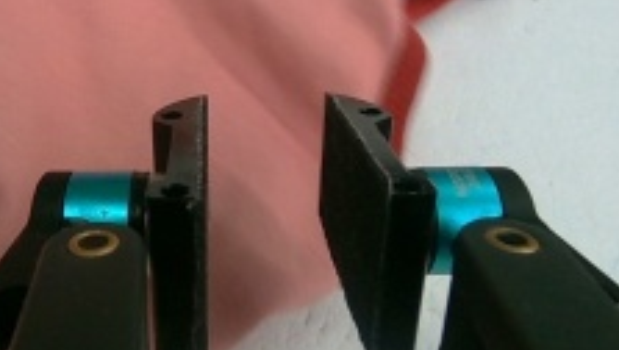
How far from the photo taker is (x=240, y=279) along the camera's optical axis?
131mm

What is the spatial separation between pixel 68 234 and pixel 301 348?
3.22 inches

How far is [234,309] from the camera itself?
13.5 cm

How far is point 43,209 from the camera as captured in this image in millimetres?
77

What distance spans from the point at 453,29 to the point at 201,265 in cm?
14.7

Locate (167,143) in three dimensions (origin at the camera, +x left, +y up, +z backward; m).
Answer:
(0.023, 0.005, -0.096)

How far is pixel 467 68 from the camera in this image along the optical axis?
0.197 meters

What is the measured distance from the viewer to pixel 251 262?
132mm

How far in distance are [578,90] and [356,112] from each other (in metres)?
0.131

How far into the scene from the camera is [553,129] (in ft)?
0.642

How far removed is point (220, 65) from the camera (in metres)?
0.154

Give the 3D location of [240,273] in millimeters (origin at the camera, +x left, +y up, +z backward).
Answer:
(15, -21, -131)

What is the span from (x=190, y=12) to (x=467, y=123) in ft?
0.286

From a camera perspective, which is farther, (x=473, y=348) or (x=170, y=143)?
(x=170, y=143)

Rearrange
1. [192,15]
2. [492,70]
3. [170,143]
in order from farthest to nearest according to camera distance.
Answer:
[492,70], [192,15], [170,143]

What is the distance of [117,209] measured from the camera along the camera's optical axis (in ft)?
0.257

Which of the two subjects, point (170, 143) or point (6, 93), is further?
point (6, 93)

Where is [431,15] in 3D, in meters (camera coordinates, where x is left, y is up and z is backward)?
(-0.039, 0.052, -0.202)

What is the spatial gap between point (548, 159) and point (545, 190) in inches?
0.42

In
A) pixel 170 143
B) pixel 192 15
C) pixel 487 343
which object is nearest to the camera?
pixel 487 343

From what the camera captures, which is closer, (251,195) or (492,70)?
(251,195)

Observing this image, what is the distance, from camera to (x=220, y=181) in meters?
0.141

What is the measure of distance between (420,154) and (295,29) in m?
0.051
